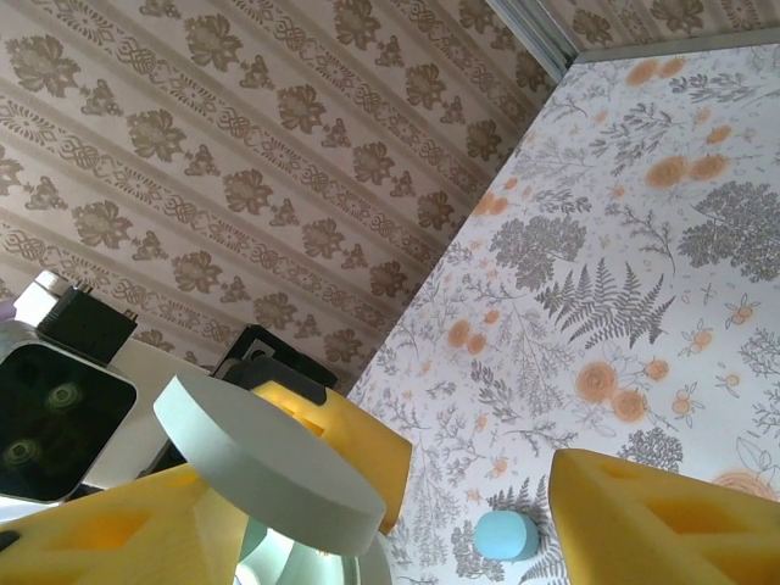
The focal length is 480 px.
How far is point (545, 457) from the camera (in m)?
0.458
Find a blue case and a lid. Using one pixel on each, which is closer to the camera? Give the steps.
Blue case: at (506, 534), depth ~ 42.5 cm
Lid: at (269, 468), depth ~ 7.0 cm
Depths: 7.0 < 42.5
Answer: lid
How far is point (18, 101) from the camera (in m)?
0.560
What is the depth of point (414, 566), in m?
0.516
